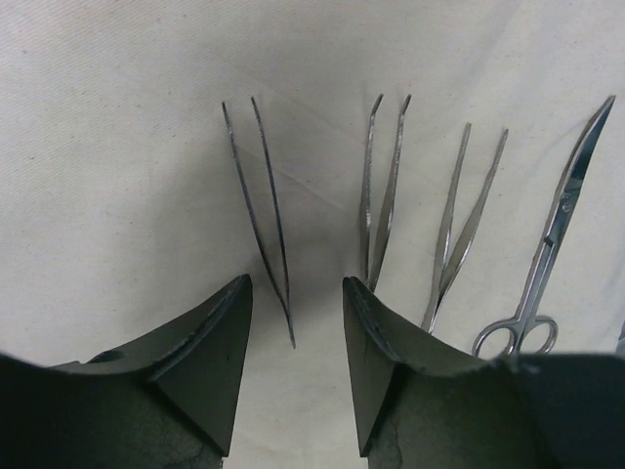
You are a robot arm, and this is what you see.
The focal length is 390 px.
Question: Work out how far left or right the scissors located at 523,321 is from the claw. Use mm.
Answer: 114 mm to the right.

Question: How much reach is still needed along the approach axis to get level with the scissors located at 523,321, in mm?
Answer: 11 mm.

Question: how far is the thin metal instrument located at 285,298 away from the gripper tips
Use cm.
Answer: 1.0 cm.

